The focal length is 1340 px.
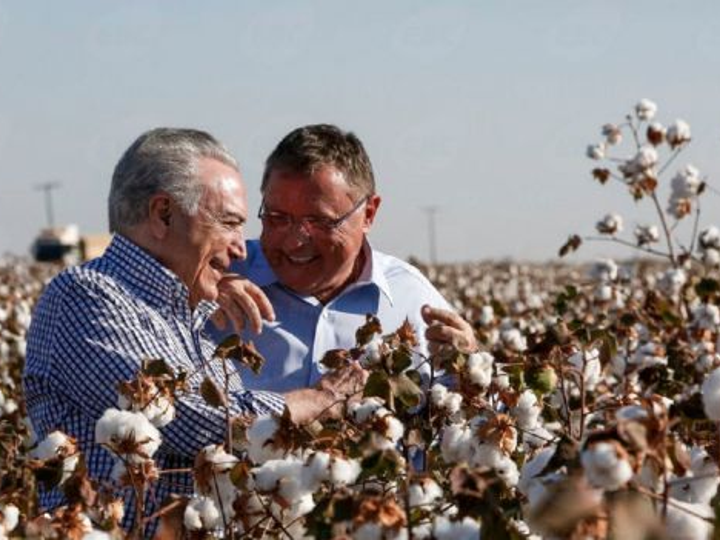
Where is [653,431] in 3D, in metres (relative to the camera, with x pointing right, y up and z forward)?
(0.30, -0.17, 1.38)

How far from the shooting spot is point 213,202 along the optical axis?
3.00 m

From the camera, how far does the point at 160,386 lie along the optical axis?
83.5 inches

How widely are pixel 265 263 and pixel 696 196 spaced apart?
2.43 metres

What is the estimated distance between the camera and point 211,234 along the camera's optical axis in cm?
301

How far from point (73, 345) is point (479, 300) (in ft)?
21.1

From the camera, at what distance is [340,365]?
2505 millimetres

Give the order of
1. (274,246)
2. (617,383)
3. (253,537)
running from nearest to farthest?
(253,537) → (274,246) → (617,383)

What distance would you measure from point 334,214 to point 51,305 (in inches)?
40.0

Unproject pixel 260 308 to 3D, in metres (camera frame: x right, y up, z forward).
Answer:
(-0.24, -0.09, 3.23)

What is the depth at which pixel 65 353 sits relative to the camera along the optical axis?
104 inches

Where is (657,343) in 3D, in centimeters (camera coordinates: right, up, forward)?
(105, -26, 471)

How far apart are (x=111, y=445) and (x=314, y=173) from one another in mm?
1718

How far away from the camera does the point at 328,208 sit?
141 inches

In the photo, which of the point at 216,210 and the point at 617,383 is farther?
the point at 617,383

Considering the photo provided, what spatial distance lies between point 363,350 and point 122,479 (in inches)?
24.8

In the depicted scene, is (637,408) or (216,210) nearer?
(637,408)

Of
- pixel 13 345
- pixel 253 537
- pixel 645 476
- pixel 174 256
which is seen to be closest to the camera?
pixel 645 476

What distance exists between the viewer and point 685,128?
5.45 m

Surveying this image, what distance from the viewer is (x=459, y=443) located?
212cm

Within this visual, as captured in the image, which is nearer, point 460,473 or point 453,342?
point 460,473

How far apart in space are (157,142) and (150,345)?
55cm

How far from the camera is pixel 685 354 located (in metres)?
4.13
